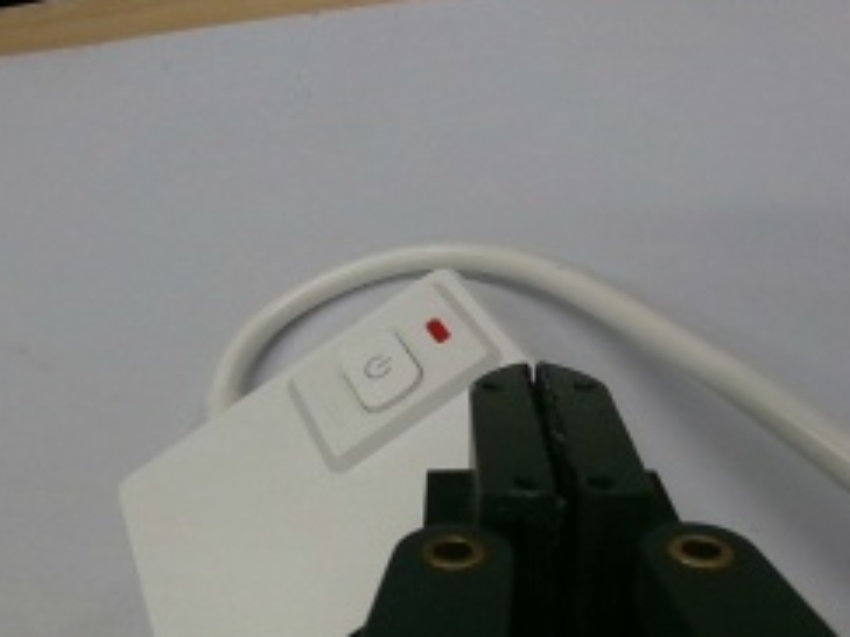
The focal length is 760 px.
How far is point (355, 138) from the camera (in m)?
0.248
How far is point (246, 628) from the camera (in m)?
0.129
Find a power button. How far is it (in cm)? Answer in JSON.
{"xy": [383, 372], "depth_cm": 15.0}
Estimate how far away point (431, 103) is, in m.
0.245
